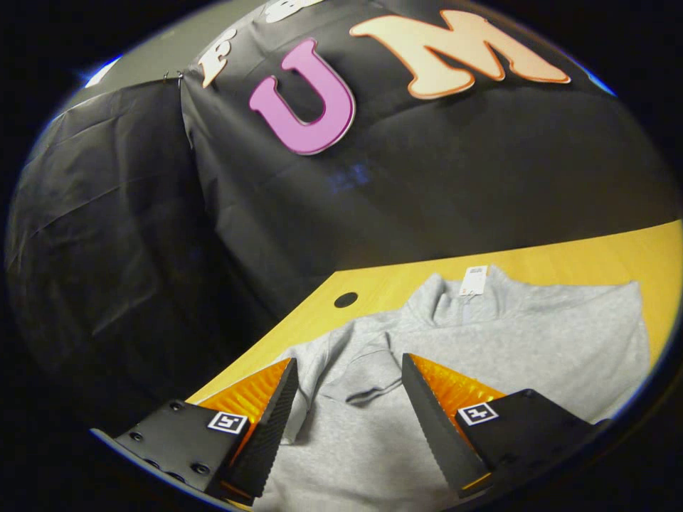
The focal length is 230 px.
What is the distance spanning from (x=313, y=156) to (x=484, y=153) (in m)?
0.350

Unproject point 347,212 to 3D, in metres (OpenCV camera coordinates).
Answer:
(0.014, -0.113, 0.513)

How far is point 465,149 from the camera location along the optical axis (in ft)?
1.002

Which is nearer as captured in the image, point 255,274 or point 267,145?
point 267,145

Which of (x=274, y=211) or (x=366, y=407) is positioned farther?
(x=274, y=211)

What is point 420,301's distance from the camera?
1.095 feet

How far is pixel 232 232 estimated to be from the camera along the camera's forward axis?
0.803 meters

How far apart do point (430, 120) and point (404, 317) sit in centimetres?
37.5

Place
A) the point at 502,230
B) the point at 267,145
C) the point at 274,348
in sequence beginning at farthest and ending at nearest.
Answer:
the point at 267,145 → the point at 274,348 → the point at 502,230

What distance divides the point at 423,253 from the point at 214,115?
0.779 metres

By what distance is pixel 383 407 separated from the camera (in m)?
0.185

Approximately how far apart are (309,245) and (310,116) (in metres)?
0.388

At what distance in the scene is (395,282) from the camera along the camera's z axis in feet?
1.537

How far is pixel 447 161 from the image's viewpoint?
1.104 feet

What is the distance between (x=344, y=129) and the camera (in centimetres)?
38.8

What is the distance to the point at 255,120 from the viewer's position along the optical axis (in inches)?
18.53

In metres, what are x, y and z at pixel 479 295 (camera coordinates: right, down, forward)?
(0.202, 0.065, 0.288)

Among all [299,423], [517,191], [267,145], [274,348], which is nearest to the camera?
[299,423]

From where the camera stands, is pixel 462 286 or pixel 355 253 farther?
pixel 355 253

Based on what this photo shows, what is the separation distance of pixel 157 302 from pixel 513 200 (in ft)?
3.680

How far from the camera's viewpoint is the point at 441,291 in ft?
1.109

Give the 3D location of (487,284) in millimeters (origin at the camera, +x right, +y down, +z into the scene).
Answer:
(227, 48, 300)

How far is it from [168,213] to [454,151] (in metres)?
0.917
